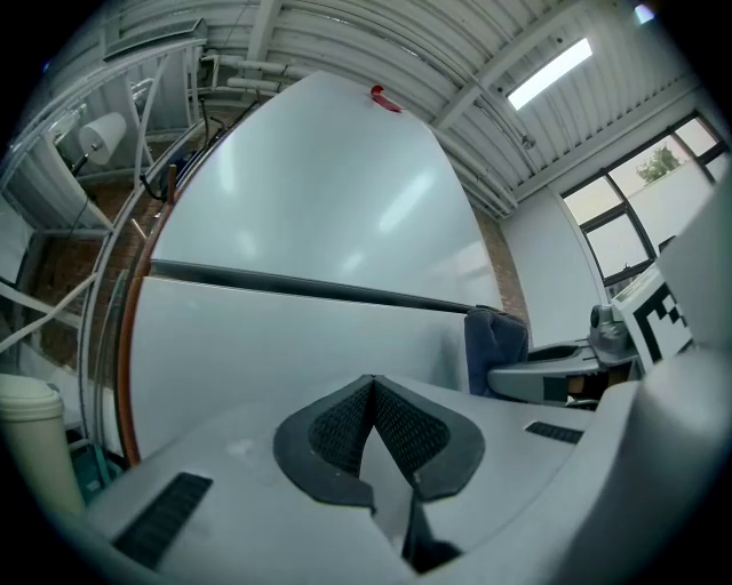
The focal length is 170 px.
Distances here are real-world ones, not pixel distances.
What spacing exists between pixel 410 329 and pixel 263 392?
13.3cm

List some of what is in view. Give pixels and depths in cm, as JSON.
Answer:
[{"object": "cloth", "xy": [494, 343], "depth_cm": 14.1}]

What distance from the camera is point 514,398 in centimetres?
11.3

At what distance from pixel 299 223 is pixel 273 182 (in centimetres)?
5.8

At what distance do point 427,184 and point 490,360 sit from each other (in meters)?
0.322

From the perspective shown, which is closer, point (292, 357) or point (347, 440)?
point (347, 440)

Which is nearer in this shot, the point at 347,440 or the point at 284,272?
the point at 347,440

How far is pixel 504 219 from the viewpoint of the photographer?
244.3 centimetres

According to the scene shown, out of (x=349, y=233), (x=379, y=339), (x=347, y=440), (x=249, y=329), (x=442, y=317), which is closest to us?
(x=347, y=440)

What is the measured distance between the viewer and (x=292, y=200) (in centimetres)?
14.6

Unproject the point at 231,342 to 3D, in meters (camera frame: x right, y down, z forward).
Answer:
(-0.090, 0.033, 0.094)

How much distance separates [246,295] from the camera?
0.349ft

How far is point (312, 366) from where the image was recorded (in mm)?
113

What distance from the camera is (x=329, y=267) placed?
0.464 ft

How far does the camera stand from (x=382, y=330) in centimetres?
14.7

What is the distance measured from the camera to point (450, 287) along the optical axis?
0.217 metres

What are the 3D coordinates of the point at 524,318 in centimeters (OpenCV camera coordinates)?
(208.9, 35.4, 187.5)

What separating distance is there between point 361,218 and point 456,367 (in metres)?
0.201
